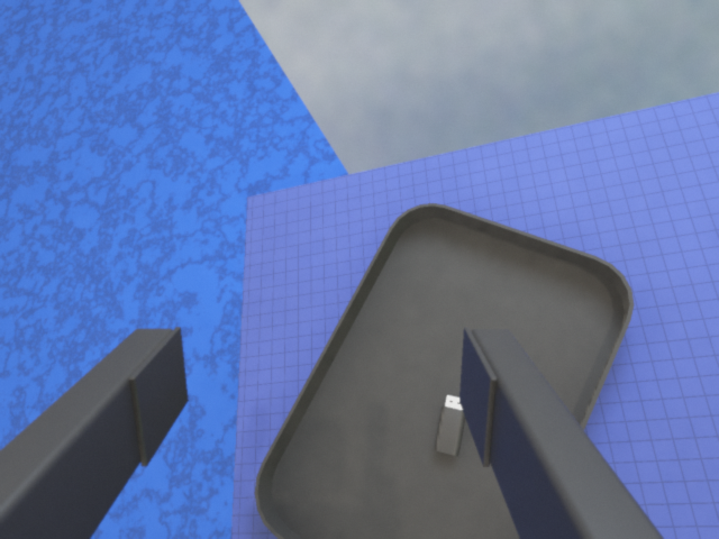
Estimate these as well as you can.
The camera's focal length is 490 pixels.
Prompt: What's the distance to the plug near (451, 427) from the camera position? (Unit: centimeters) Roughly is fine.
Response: 38 cm

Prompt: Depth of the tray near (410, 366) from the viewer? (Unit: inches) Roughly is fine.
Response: 16 in

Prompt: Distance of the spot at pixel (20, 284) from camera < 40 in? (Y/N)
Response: N

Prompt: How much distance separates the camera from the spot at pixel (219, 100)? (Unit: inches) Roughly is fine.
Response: 77 in

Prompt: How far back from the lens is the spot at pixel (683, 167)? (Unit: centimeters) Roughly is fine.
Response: 41 cm

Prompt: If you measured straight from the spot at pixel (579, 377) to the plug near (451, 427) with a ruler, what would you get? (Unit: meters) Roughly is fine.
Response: 0.10 m

